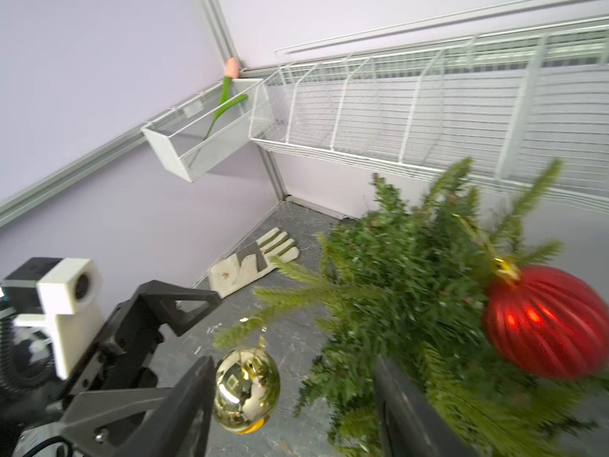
<question>Calculate the distance from the surface at (x=89, y=108) to the surface at (x=335, y=222). Use a full sentence.</question>
<answer>distance from the surface at (x=89, y=108) to the surface at (x=335, y=222) is roughly 62.6 centimetres</answer>
<question>Which is closer to the camera if you compare the surface at (x=335, y=222) and the surface at (x=523, y=210)? Use a full sentence.</question>
<answer>Depth-wise, of the surface at (x=335, y=222) and the surface at (x=523, y=210), the nearer is the surface at (x=523, y=210).</answer>
<question>how far is it the surface at (x=524, y=340) to the surface at (x=523, y=210)
Use a full sentence.</question>
<answer>The segment joining the surface at (x=524, y=340) and the surface at (x=523, y=210) has a length of 10.0 centimetres.</answer>
<question>What's the depth to the surface at (x=89, y=108)? Use a full sentence.</question>
<answer>From the lens, the surface at (x=89, y=108) is about 51.2 centimetres away.</answer>
<question>Say which is more distant from the camera: the surface at (x=484, y=69) or the surface at (x=120, y=413). Use a full sentence.</question>
<answer>Of the surface at (x=484, y=69) and the surface at (x=120, y=413), the one sitting further away is the surface at (x=484, y=69).</answer>
<question>Tell me how far it is between the surface at (x=120, y=413) and the surface at (x=341, y=31). Use a full sentence.</question>
<answer>The distance of the surface at (x=120, y=413) from the surface at (x=341, y=31) is about 55.9 centimetres.</answer>
<question>how far away is the surface at (x=524, y=340) from the camera in this shot
Use a full sentence.</question>
<answer>The surface at (x=524, y=340) has a depth from the camera of 14.9 centimetres.</answer>
